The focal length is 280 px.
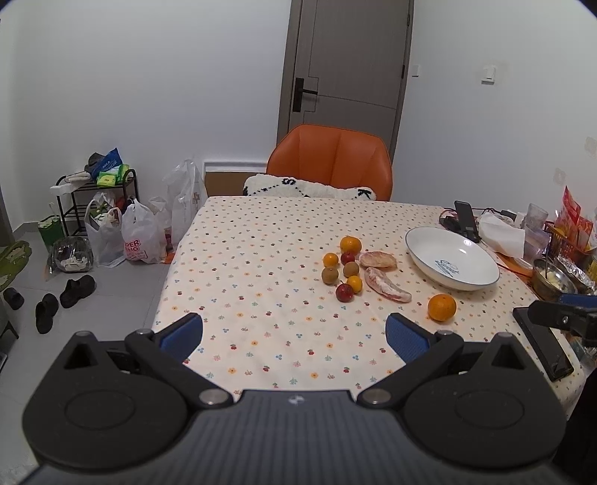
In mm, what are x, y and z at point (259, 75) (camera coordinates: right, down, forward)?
(-236, -1116, 1516)

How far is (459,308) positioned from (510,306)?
0.136 m

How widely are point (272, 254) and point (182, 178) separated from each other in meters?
1.333

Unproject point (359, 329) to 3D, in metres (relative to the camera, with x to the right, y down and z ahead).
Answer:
(0.082, 0.103, 0.341)

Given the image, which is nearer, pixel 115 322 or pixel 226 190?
pixel 115 322

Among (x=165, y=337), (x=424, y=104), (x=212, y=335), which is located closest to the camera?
(x=165, y=337)

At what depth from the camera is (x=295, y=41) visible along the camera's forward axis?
4.630 feet

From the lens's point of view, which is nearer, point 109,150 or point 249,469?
point 249,469

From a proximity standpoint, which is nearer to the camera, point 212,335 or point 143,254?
point 212,335

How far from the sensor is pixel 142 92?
1.406 metres

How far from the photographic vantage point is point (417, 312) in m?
0.376

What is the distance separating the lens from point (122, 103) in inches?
55.37

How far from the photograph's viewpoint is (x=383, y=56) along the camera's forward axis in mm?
1530

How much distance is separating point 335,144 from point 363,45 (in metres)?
1.123

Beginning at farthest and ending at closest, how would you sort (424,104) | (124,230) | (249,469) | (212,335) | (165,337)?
(424,104)
(124,230)
(212,335)
(165,337)
(249,469)

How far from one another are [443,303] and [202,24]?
1927 mm

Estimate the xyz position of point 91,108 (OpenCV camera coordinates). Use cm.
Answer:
(-141.8, -97.9, 135.2)

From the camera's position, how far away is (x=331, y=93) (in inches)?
64.60

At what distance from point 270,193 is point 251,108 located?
1010 millimetres

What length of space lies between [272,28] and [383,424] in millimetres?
1949

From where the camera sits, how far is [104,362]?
64 mm

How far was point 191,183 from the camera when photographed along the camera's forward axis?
1.577 metres

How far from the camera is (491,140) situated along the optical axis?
99.9 centimetres
